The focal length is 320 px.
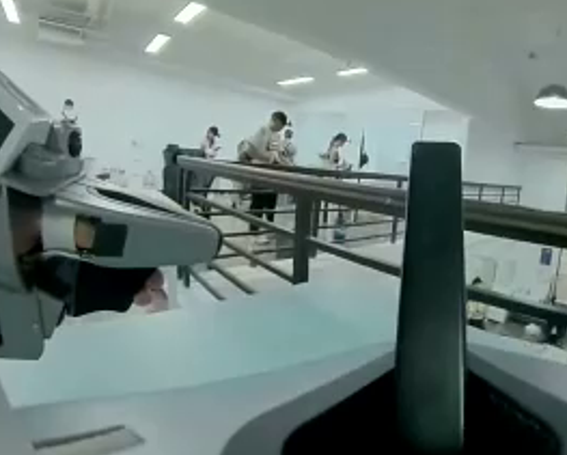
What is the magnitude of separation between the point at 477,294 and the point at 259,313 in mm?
504

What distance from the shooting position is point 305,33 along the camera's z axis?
275.9cm

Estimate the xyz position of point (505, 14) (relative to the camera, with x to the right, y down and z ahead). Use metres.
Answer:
(2.511, -2.691, 2.787)

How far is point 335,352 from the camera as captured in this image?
55.5cm

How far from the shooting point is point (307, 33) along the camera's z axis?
276.5 centimetres

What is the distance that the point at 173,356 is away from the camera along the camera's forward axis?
0.546m

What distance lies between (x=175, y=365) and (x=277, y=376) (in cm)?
15.5

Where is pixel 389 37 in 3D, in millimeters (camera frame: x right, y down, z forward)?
(998, -2062, 3034)

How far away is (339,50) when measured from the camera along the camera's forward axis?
3002 mm

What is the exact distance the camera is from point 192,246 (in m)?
0.217

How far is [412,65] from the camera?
3.440 meters

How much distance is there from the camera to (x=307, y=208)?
4.111 ft

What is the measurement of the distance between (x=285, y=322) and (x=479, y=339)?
0.382 metres

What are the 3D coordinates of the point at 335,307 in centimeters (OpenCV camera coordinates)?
(11.0, 18.3, 74.9)

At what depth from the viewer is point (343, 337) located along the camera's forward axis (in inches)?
23.79
